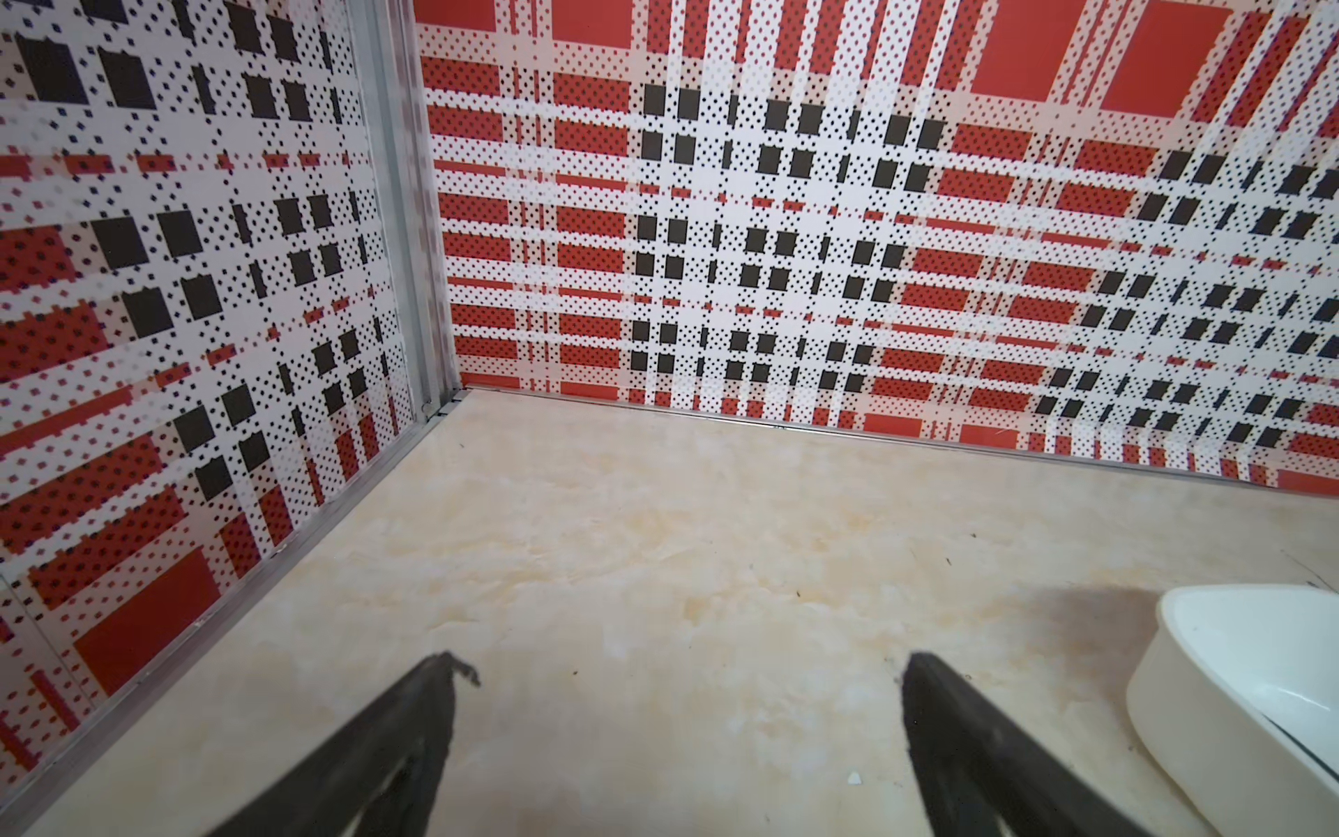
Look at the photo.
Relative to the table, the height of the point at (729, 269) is 14.7cm.
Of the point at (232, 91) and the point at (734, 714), the point at (232, 91) is higher.
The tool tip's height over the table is 14.5cm.
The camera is 23.2cm above the table.
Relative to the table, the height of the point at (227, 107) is 24.7cm.
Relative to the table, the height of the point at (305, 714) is 0.0cm.
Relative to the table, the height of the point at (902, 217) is 20.7cm.
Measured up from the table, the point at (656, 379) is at 2.4cm.
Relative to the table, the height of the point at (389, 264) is 13.8cm.
